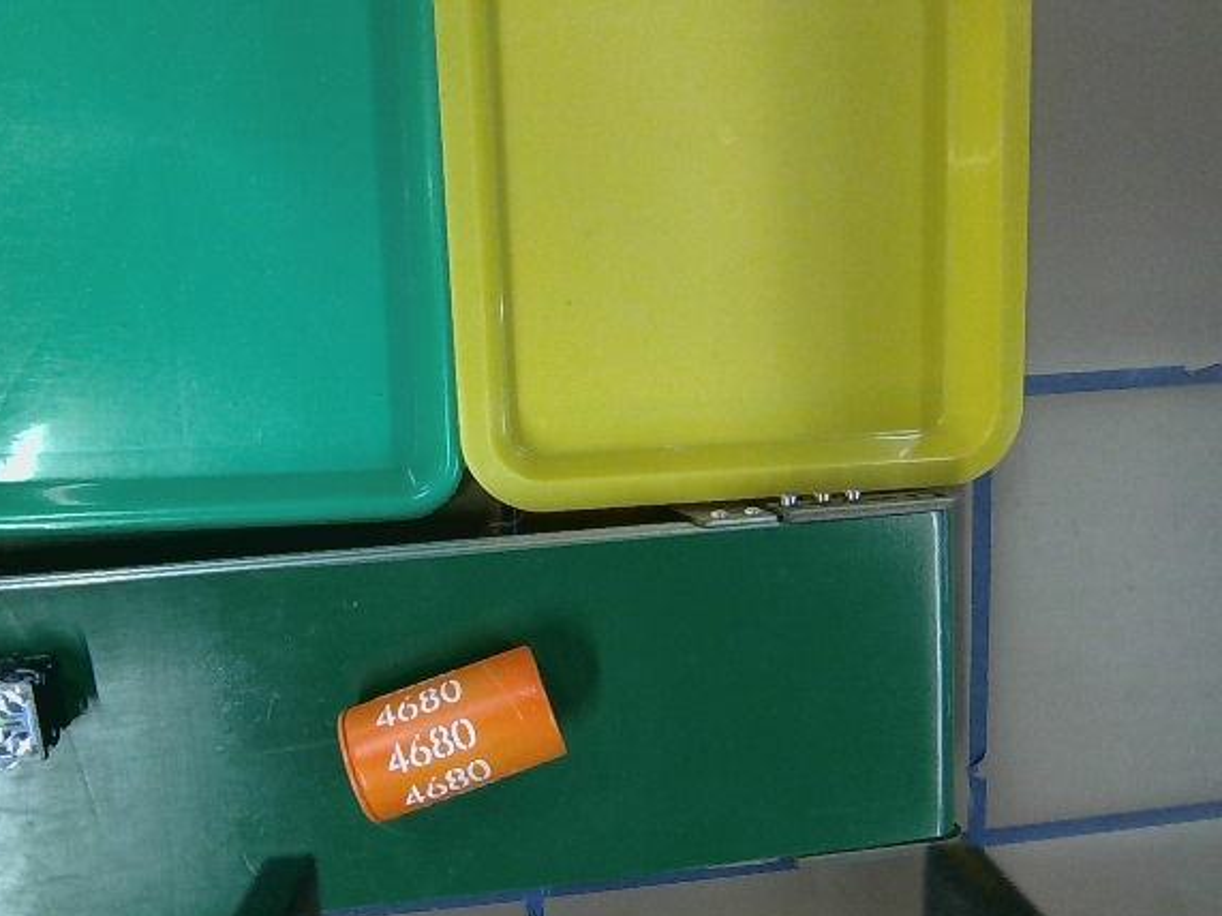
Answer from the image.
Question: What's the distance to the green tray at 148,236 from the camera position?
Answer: It's 43.6 cm away.

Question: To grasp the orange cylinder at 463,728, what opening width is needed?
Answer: Somewhere near 4.5 cm.

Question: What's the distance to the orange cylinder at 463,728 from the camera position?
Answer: That's 38.5 cm.

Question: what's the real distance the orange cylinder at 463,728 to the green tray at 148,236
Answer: I get 25.4 cm.

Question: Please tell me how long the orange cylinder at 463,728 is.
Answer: 8.1 cm, roughly.

